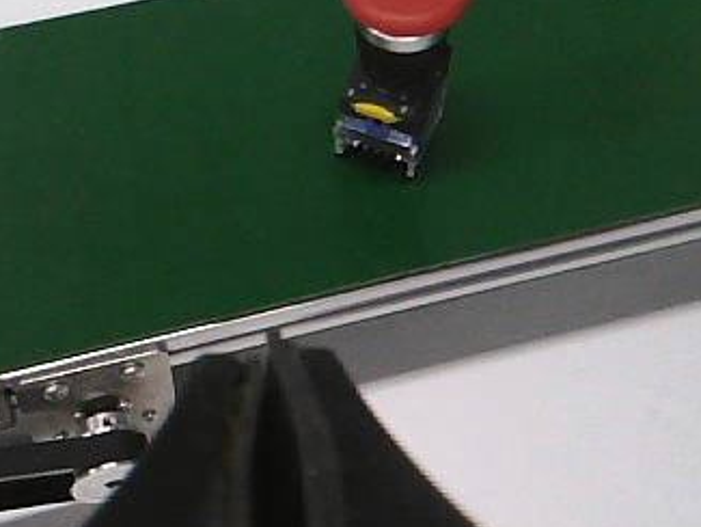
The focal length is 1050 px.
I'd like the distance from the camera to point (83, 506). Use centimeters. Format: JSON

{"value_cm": 37}

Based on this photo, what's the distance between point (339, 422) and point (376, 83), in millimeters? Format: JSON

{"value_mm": 237}

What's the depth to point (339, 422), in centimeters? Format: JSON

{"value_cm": 10}

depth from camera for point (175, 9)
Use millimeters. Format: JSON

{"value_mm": 403}

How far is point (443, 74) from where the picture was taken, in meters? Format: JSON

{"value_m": 0.33}

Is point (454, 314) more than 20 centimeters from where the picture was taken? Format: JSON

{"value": true}

